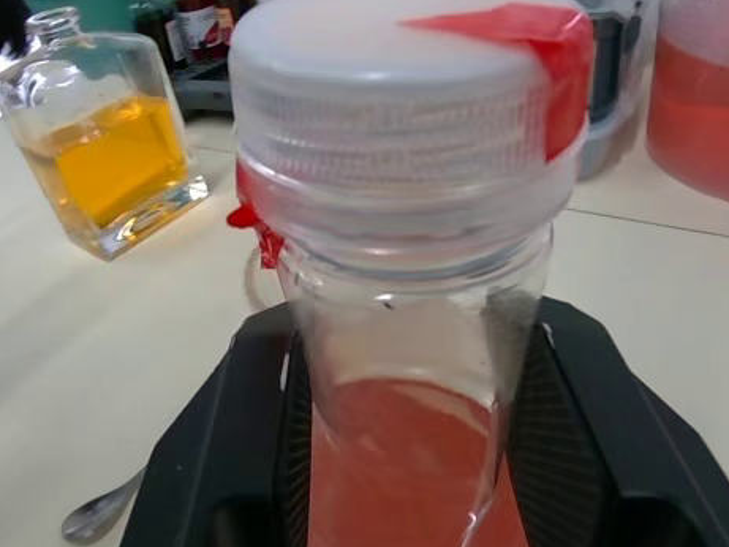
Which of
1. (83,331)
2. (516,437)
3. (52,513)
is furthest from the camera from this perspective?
(83,331)

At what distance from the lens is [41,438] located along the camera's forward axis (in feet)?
0.918

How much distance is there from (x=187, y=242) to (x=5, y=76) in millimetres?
147

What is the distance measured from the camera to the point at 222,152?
19.27 inches

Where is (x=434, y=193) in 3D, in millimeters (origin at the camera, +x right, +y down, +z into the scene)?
(7, -8, 59)

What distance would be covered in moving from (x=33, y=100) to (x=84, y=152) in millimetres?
41

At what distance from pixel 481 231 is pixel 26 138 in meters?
0.370

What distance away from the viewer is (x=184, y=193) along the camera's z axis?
419 mm

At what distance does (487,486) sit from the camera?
0.085 metres

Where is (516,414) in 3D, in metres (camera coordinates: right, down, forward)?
(0.020, 0.018, 0.081)

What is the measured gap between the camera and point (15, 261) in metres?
0.403

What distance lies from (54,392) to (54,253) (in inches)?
5.37

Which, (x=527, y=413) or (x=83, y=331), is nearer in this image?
(x=527, y=413)

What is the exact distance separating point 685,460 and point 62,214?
0.399 m

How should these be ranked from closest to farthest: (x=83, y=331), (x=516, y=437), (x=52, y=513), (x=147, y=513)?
1. (x=147, y=513)
2. (x=516, y=437)
3. (x=52, y=513)
4. (x=83, y=331)

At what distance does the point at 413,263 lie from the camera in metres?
0.064

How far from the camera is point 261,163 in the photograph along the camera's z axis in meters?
0.064

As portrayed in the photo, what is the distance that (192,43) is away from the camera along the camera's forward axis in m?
0.569

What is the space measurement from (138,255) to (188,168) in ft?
0.230

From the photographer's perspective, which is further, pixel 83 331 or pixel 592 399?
pixel 83 331

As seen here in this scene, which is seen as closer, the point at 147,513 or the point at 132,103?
the point at 147,513

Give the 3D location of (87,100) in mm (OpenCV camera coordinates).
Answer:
(-165, -104, 362)

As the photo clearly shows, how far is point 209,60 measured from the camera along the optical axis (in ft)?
1.858
